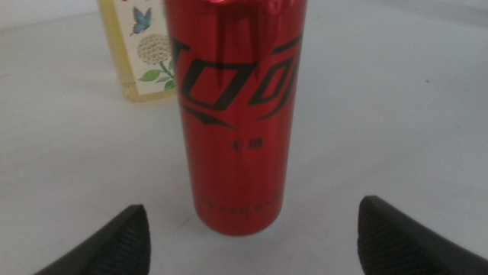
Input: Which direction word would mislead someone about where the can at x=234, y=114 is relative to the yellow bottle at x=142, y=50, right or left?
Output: left
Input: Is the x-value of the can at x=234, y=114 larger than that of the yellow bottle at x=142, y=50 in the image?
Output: yes
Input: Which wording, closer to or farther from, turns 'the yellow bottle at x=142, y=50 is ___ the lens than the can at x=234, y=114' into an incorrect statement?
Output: closer to
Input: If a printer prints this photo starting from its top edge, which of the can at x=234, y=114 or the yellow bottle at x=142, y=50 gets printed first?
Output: the yellow bottle
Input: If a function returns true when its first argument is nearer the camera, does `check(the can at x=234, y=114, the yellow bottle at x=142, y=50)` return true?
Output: yes
